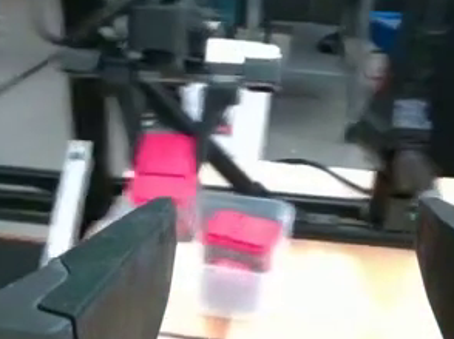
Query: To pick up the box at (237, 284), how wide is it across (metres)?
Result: approx. 0.076 m
